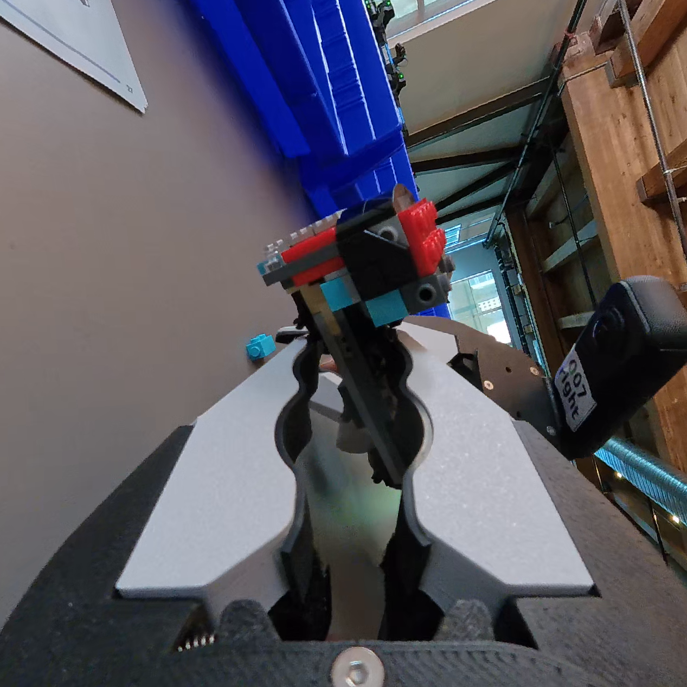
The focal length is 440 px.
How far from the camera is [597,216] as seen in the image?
15.572 feet

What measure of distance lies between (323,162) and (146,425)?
0.312 m

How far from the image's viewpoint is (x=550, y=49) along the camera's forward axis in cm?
477.5

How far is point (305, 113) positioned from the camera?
13.61 inches

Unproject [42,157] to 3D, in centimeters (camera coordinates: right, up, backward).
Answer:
(-8.5, 5.1, -13.1)

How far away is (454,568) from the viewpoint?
6.4cm

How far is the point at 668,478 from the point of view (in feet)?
13.070

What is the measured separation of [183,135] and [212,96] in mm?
74

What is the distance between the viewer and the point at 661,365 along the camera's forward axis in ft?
0.598

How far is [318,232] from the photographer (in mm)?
114

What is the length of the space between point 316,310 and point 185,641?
0.271 ft

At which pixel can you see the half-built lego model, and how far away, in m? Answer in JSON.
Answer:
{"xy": [359, 264], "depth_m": 0.108}

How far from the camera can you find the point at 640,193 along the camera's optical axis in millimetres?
4558

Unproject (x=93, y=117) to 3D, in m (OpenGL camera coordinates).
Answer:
(-0.085, 0.076, -0.159)

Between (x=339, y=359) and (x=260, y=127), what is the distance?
0.962 feet
